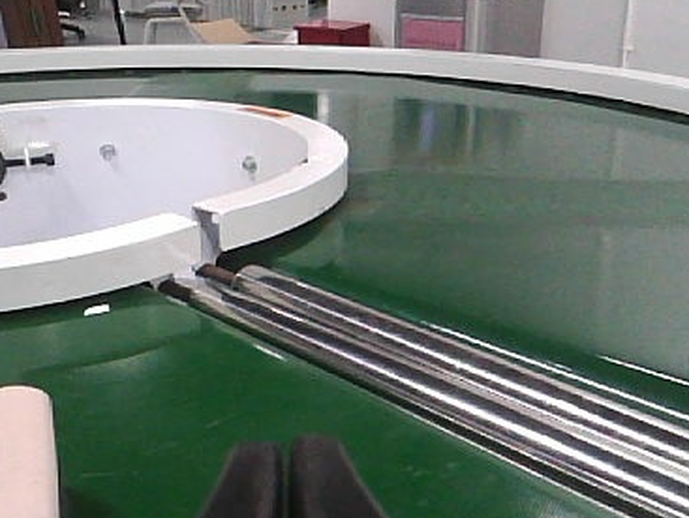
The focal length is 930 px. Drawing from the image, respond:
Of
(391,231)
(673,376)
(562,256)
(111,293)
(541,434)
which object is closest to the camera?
(541,434)

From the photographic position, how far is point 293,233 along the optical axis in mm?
802

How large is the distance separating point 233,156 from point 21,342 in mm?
554

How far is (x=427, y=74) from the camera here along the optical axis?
1.557 meters

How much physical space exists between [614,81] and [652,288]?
74.1cm

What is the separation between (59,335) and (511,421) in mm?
291

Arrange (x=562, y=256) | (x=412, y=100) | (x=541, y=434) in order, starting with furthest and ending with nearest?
1. (x=412, y=100)
2. (x=562, y=256)
3. (x=541, y=434)

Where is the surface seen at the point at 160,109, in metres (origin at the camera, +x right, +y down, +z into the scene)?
(-0.228, -0.186, 1.135)

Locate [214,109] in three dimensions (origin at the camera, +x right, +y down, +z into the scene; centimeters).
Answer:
(-15.6, -18.1, 111.2)

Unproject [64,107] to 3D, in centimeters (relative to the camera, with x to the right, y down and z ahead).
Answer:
(-34.7, -18.9, 113.2)

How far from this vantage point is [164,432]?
1.575 feet

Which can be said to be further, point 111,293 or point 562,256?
point 562,256

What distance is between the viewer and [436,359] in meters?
0.564

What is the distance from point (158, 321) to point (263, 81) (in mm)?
1004

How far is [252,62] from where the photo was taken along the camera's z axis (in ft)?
5.468

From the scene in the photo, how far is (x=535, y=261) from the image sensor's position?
0.729 metres

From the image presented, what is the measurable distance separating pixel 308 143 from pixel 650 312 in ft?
1.343

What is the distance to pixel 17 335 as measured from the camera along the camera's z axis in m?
0.587

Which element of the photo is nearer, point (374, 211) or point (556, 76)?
point (374, 211)

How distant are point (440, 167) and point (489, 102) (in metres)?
0.384

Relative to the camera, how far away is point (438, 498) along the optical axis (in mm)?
428

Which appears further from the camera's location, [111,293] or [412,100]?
[412,100]

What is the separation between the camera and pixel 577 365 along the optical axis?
0.563 metres
